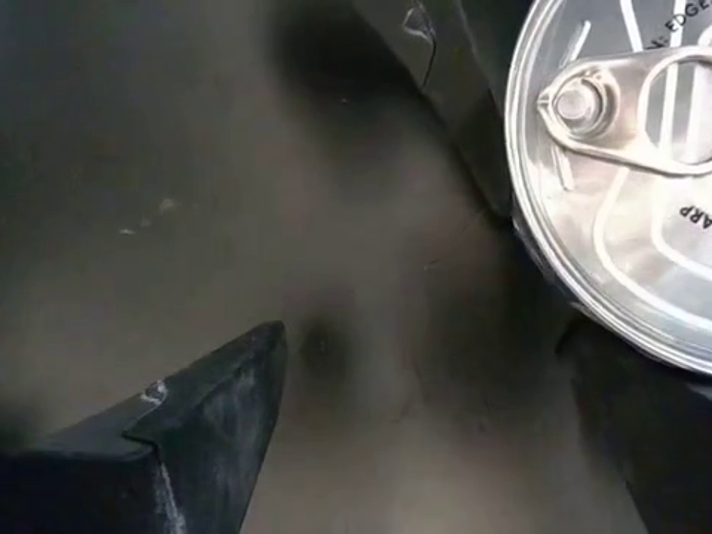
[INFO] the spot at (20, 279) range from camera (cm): 15
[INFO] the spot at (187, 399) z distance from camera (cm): 7
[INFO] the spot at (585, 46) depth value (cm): 8
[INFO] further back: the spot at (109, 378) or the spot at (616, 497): spot at (109, 378)
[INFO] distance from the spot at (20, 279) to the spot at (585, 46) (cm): 16
